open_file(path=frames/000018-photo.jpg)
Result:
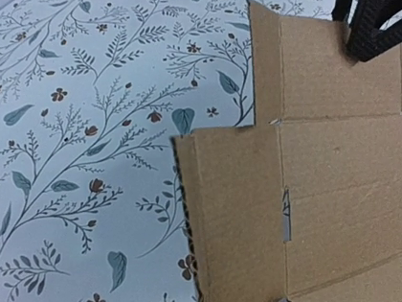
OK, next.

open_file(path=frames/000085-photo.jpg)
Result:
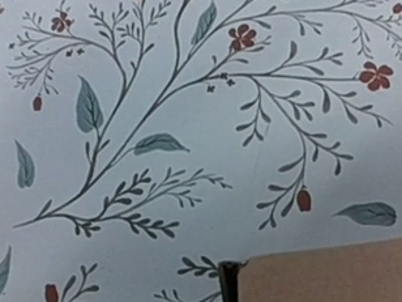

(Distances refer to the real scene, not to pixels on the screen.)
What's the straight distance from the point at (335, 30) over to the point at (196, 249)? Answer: ~0.136 m.
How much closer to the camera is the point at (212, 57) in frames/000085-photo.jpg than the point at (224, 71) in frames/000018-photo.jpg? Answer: 0.079 m.
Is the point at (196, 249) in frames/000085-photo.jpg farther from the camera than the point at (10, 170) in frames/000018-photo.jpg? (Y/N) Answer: N.
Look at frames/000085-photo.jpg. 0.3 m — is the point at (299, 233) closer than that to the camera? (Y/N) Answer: Y.
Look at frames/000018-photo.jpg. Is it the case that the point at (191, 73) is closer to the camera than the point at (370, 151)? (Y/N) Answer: N.
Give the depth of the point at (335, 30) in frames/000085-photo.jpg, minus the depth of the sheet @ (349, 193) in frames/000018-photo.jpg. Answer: 0.056 m.
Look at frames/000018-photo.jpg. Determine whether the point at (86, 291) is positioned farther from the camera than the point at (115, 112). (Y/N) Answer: N.
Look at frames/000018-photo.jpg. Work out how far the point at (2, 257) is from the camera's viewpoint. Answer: ~0.204 m.
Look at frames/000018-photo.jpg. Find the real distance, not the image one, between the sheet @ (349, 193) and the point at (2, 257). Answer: ~0.242 m.
